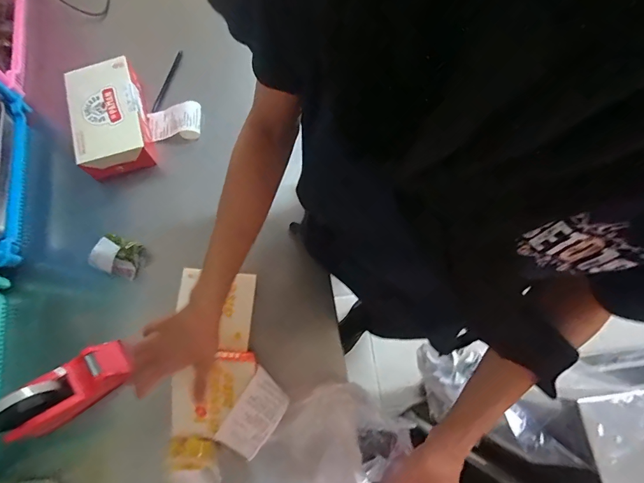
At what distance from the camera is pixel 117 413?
0.621m

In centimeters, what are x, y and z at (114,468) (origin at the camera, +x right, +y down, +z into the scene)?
(-33.7, 36.9, 56.6)

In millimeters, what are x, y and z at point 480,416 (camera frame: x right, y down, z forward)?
(157, 176, 392)

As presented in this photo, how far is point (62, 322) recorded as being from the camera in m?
0.707

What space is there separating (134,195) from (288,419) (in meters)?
0.582

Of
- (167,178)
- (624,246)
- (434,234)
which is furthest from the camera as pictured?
(167,178)

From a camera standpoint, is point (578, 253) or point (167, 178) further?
point (167, 178)

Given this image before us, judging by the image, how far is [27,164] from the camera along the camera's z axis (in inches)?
22.77

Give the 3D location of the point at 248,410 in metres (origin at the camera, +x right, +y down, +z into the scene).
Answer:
(-0.094, 0.210, 0.453)

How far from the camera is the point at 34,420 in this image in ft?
1.411

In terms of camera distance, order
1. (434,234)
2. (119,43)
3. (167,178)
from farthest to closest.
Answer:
1. (119,43)
2. (167,178)
3. (434,234)

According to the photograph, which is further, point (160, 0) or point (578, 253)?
point (160, 0)

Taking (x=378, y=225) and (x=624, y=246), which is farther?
(x=378, y=225)

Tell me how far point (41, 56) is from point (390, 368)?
132.6 centimetres

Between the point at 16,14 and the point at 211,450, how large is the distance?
2.555 feet

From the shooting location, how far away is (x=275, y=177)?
0.416 metres

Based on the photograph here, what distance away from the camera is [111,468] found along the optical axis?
56.2 centimetres

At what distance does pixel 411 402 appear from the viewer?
127.7 centimetres

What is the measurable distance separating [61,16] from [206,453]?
0.908m

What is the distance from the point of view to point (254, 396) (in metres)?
0.450

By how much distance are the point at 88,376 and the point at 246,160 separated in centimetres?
37.7

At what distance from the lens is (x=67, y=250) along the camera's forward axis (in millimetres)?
674

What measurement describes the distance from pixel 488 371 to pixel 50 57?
0.996m
